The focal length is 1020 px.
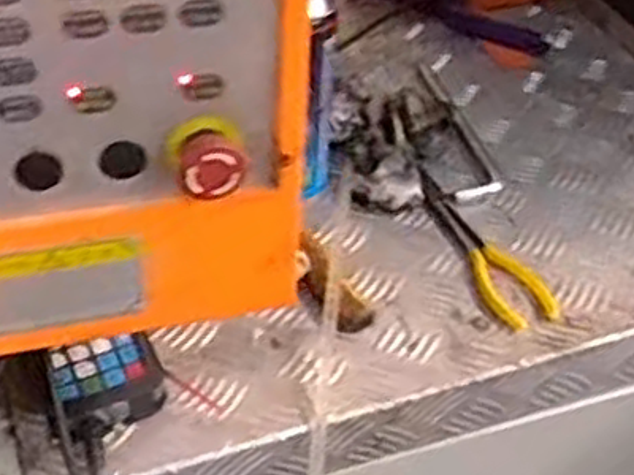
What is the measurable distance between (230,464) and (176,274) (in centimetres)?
22.4

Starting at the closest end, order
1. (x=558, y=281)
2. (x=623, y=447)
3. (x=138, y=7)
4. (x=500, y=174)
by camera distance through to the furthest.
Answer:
(x=138, y=7) < (x=558, y=281) < (x=500, y=174) < (x=623, y=447)

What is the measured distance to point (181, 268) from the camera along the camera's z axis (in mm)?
598

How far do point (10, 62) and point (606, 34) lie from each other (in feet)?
2.897

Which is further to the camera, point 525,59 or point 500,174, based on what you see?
point 525,59

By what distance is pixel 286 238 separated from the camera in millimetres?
618

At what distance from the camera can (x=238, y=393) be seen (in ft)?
2.656

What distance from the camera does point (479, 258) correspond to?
0.926 meters

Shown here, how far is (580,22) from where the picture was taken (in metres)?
1.230

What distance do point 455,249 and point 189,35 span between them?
47.7cm

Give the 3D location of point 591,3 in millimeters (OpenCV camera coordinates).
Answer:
(329, -280, 1230)

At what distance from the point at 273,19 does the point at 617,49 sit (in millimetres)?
784

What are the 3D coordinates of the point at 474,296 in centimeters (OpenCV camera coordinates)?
(13.8, 5.2, 89.6)

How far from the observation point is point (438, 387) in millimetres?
822

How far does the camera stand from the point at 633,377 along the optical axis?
36.08 inches

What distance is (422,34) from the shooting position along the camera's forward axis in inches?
47.68

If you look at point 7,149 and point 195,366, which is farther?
point 195,366

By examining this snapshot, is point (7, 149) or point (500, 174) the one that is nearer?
point (7, 149)

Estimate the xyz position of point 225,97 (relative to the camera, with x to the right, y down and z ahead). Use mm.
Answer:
(-48, -75, 542)

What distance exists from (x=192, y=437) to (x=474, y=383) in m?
0.238

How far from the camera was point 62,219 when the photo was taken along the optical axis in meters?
0.555

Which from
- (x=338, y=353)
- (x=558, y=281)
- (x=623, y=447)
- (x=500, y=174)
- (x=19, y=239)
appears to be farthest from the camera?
(x=623, y=447)

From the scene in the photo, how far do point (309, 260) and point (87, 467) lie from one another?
261mm
